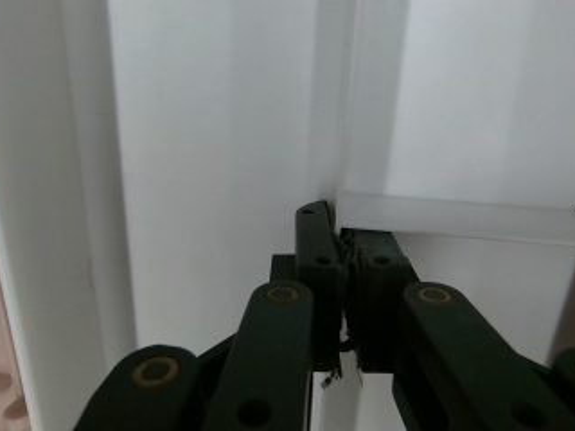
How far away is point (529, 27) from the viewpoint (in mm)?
132

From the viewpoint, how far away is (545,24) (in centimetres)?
13.1

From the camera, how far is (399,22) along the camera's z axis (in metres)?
0.124

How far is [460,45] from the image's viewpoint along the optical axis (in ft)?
0.405

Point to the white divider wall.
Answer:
[500,219]

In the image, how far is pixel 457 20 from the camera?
13.4 centimetres
